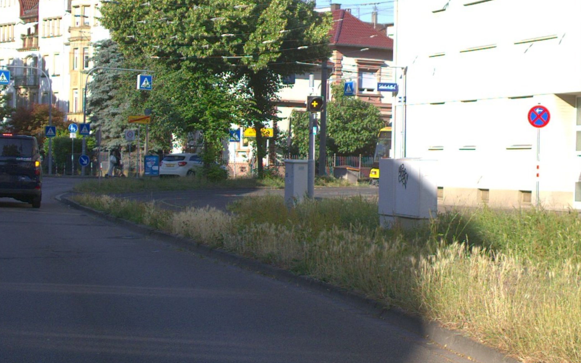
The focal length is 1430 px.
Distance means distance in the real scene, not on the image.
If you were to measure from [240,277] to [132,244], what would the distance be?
22.6 ft

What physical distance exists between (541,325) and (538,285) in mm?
2538

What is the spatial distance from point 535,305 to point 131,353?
10.3 feet

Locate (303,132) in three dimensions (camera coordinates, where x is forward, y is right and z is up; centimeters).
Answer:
(7305, 65, 250)

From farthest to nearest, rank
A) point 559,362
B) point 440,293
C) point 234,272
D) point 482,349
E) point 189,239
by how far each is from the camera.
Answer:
point 189,239
point 234,272
point 440,293
point 482,349
point 559,362

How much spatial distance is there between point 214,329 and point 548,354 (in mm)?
3845

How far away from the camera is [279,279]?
1723cm

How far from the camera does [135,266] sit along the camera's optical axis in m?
19.2

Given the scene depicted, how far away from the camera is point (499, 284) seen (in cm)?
1246

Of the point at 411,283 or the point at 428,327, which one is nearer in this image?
the point at 428,327

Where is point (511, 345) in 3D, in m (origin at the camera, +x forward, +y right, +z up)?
(9.96, 1.54, -1.13)

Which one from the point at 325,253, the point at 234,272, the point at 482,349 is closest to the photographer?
the point at 482,349

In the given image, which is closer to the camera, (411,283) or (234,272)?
(411,283)

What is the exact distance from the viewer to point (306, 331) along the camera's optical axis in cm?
1199

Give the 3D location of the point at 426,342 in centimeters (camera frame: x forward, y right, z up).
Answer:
(1151, 110, -129)

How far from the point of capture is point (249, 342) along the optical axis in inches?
450

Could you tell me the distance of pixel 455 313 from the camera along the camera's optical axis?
1172cm

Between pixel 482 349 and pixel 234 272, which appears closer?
pixel 482 349

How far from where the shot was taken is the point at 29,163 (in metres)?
38.3

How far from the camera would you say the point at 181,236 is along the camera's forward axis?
81.5ft

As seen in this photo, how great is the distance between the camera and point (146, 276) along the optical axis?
695 inches

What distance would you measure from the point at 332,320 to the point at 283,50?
52019 mm

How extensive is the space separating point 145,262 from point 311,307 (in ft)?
21.3
